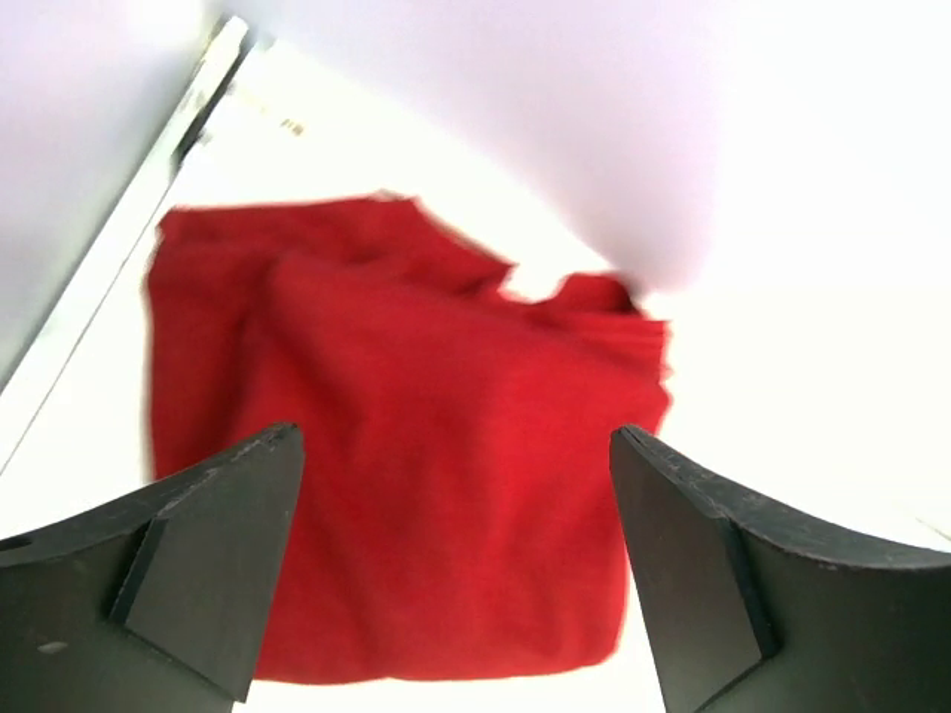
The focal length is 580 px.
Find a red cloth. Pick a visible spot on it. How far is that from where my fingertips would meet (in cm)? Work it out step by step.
Where the fingertips would meet: at (456, 428), depth ≈ 14.9 cm
Red cloth: at (456, 542), depth ≈ 25.8 cm
Ahead = object depth - fingertip depth = 25.8 - 14.9 = 10.9 cm
Right of the fingertips ≈ -0.4 cm
Down from the fingertips ≈ 6.3 cm
Straight-line distance = √(ahead² + right² + down²) = √(10.9² + (-0.4)² + 6.3²) = 12.6 cm
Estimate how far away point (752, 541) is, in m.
0.07
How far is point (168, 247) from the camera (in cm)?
23.1
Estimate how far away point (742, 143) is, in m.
0.21
